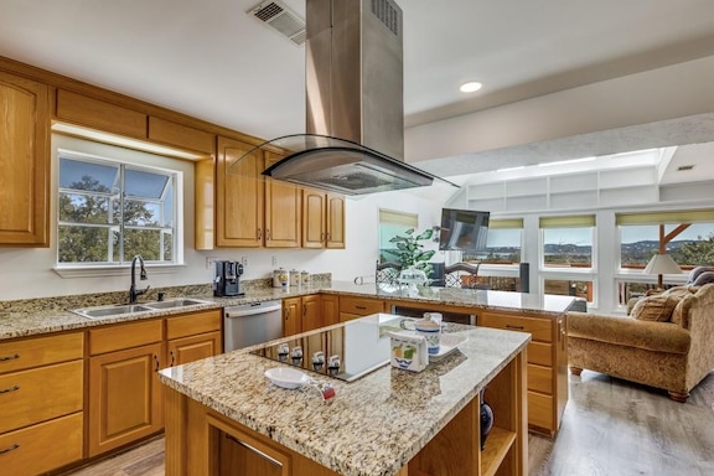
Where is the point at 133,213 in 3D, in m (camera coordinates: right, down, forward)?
(-1.88, -0.20, 3.00)

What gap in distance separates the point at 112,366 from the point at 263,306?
1130 millimetres

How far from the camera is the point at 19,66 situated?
7.00 feet

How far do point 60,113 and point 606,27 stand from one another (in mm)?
3267

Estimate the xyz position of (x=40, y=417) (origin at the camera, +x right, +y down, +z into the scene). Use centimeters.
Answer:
(-173, 98, 192)

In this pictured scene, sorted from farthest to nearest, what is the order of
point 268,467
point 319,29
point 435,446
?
point 319,29, point 435,446, point 268,467

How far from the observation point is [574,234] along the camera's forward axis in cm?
658

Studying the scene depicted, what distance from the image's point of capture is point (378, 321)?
2069mm

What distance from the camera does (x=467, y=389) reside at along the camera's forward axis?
1098 mm

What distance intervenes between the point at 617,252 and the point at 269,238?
5.81m

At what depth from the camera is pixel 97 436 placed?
2114mm

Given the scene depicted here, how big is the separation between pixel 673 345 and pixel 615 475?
1.61 metres

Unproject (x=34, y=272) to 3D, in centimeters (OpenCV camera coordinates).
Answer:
(-216, 23, 236)

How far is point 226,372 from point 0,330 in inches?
59.9

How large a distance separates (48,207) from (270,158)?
1568mm

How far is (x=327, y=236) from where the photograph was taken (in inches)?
170

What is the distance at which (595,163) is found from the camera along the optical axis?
242 inches

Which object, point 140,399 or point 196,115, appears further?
point 196,115

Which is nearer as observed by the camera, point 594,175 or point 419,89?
point 419,89

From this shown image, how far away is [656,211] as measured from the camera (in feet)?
19.2

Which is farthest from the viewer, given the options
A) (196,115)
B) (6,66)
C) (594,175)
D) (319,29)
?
(594,175)

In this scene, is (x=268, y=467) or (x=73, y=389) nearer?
(x=268, y=467)

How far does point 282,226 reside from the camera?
376 centimetres
